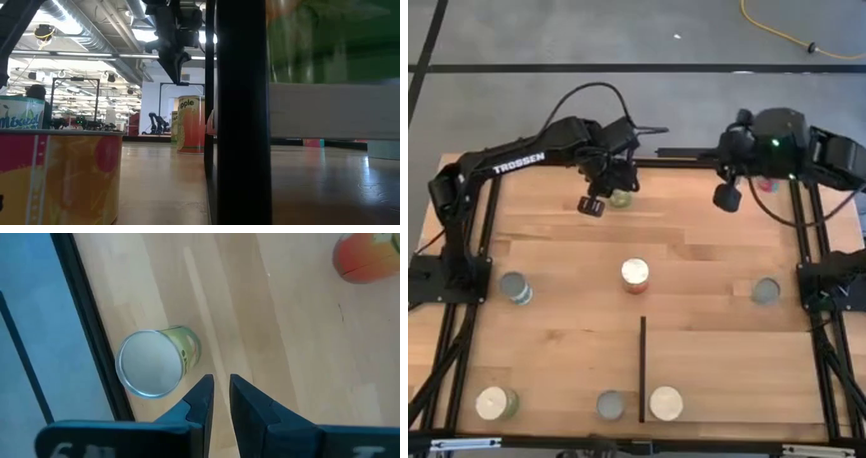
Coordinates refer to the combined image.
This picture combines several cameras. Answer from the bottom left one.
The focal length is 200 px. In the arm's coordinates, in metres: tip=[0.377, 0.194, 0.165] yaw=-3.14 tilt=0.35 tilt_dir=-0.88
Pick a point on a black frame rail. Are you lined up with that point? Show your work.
Black frame rail: pixel (94, 339)
Spot straight below the gripper: (238, 352)
Error right in the picture: about -0.205 m
Error up in the picture: about 0.016 m
Picture right, in the arm's axes = (cos(yaw), sin(yaw)) = (cos(-3.14), sin(-3.14)) = (-1.000, -0.002)
Picture up, in the arm's axes = (-sin(yaw), cos(yaw)) = (0.002, -1.000)
Move = error right * picture right + error up * picture up = -0.205 * (-1.000, -0.002) + 0.016 * (0.002, -1.000) = (0.205, -0.016) m
Target = tip + move = (0.377, 0.194) + (0.205, -0.016) = (0.582, 0.178) m
Distance to move = sqrt(0.205^2 + (-0.016)^2) = 0.206 m
Lined up (within 0.02 m)? 0.206 >= 0.02, so no
